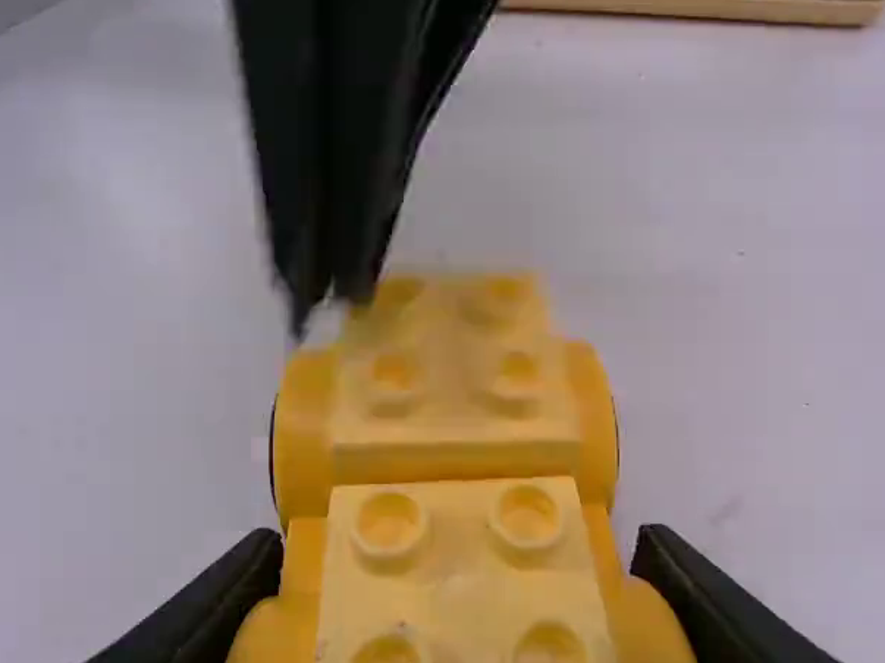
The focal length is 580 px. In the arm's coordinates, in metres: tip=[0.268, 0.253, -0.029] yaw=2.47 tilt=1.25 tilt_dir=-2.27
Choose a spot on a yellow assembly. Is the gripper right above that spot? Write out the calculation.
Yellow assembly: pixel (455, 448)
Spot straight below the gripper: (468, 560)
Gap right in the image ≈ -0.004 m
Gap up in the image ≈ 0.002 m
Image right, in the arm's axes = (cos(yaw), sin(yaw)) = (cos(2.47), sin(2.47)) = (-0.783, 0.622)
Image up, in the arm's axes = (-sin(yaw), cos(yaw)) = (-0.622, -0.783)
Move = gap right × image right + gap up × image up = -0.004 × (-0.783, 0.622) + 0.002 × (-0.622, -0.783) = (0.002, -0.004) m
Goal = tip + move = (0.268, 0.253) + (0.002, -0.004) = (0.270, 0.249) m
Length of the move = √(0.002² + (-0.004)²) = 0.004 m
Lined up (within 0.02 m)? 0.004 < 0.02, so yes
